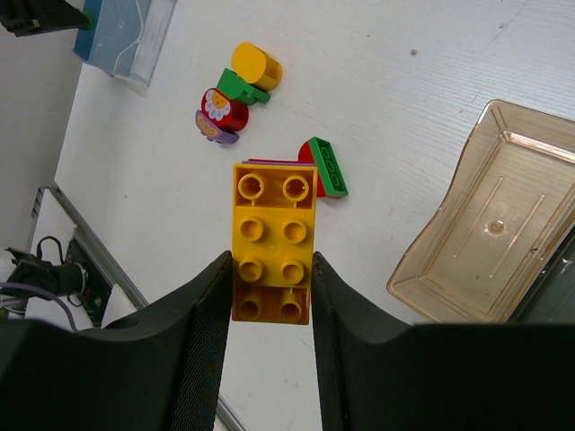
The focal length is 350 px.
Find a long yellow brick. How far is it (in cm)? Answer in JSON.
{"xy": [273, 238], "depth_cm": 13.3}
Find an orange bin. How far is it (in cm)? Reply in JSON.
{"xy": [489, 224], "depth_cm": 29.6}
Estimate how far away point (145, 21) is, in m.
0.610
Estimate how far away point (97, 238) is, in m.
0.709
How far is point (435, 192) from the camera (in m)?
0.324
